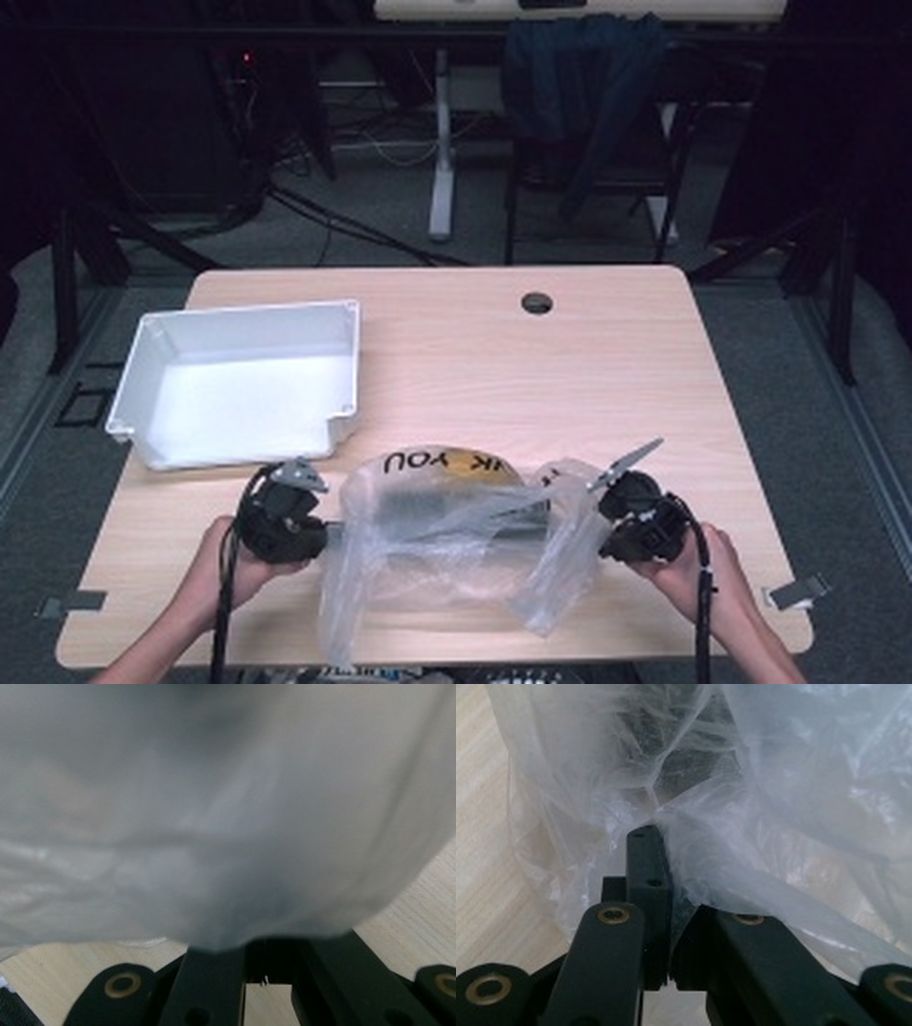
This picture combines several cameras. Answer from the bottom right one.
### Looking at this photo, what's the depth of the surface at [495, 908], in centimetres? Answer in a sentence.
By my estimate, the surface at [495, 908] is 11.8 cm from the camera.

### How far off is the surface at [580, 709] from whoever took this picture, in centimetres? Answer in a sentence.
The camera is separated from the surface at [580, 709] by 13.3 cm.

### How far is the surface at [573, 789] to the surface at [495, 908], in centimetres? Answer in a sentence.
Taking depth into account, the surface at [573, 789] and the surface at [495, 908] are 4.8 cm apart.

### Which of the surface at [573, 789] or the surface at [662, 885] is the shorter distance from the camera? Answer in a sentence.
Looking at the surface at [573, 789] and the surface at [662, 885], what sits nearer the lens is the surface at [662, 885].

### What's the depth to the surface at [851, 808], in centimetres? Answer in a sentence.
The distance from the camera to the surface at [851, 808] is 16.4 cm.

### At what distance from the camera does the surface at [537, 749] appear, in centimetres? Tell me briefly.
The scene depth at the surface at [537, 749] is 12.6 cm.

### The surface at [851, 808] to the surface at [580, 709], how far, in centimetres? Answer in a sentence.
The surface at [851, 808] and the surface at [580, 709] are 11.4 cm apart.

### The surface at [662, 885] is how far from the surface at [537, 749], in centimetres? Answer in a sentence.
Between the surface at [537, 749] and the surface at [662, 885], the distance is 7.8 cm.

